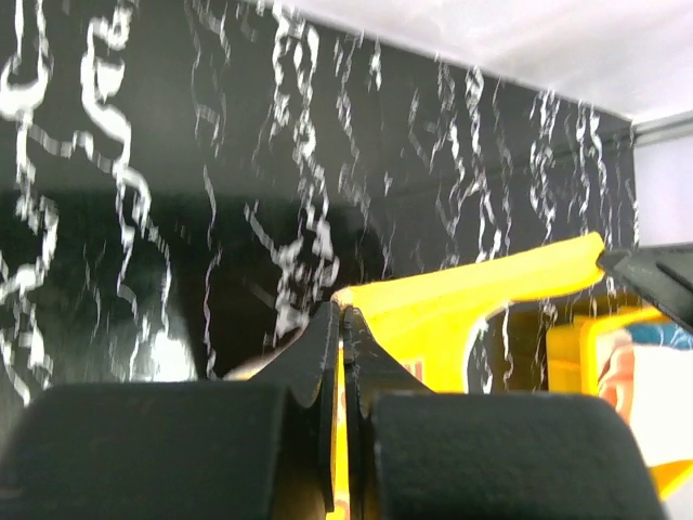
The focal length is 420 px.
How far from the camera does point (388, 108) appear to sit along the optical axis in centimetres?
38.0

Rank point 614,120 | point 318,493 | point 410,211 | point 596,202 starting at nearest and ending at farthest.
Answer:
point 318,493 → point 410,211 → point 596,202 → point 614,120

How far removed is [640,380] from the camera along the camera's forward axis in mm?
440

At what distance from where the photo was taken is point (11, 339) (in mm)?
228

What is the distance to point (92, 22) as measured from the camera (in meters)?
0.253

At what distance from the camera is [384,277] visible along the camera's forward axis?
1.227ft

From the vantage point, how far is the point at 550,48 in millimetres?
416

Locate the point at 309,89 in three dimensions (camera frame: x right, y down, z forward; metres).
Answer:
(-0.031, -0.139, 0.335)

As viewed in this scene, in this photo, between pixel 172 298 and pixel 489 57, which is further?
pixel 489 57

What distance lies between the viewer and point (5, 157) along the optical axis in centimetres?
22.9

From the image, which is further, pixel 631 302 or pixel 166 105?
pixel 631 302

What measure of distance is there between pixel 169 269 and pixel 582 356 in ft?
1.398

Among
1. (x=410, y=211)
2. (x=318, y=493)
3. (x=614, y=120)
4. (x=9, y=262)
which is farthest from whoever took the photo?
(x=614, y=120)

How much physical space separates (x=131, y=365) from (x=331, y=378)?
223mm

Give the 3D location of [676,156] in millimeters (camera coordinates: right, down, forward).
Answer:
(530, -174, 674)

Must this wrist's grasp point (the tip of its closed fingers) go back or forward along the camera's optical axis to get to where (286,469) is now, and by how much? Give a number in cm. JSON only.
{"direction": "back", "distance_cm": 10.7}

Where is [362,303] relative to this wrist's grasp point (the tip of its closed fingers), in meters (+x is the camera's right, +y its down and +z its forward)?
(0.007, -0.005, 0.006)

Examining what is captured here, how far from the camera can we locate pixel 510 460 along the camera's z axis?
0.030 metres

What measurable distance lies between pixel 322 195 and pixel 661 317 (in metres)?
0.482

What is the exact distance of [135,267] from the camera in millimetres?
263

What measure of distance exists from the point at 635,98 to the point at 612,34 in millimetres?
230

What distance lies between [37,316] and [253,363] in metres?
0.134

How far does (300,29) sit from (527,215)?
0.324 m

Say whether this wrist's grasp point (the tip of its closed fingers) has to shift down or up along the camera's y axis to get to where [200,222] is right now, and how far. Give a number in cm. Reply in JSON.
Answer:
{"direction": "up", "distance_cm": 4.7}

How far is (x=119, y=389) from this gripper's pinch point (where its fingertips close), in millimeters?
117

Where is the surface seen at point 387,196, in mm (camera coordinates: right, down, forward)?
(35, -60, 376)

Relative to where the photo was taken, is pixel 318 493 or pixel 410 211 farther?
pixel 410 211
